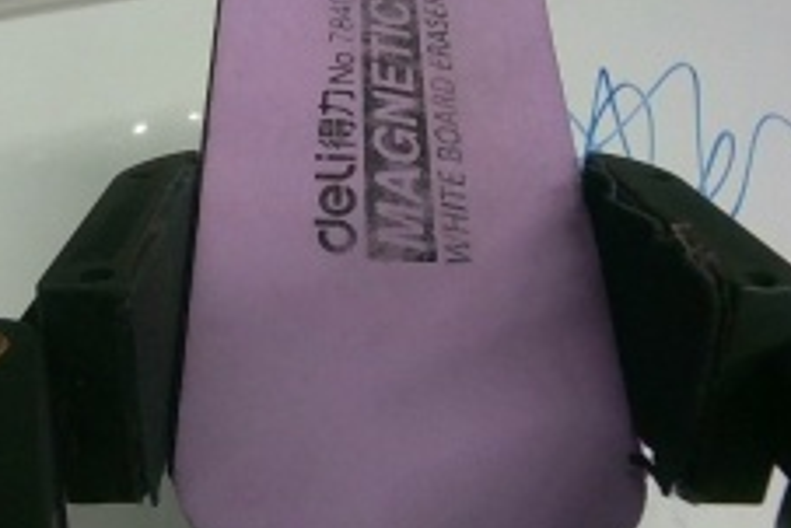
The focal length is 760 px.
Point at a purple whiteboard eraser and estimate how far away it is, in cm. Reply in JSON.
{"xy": [407, 438], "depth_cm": 7.7}
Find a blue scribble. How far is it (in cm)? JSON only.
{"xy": [624, 103], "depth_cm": 26.4}
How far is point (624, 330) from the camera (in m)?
0.08
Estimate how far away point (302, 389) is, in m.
0.08
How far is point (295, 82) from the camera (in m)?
0.10
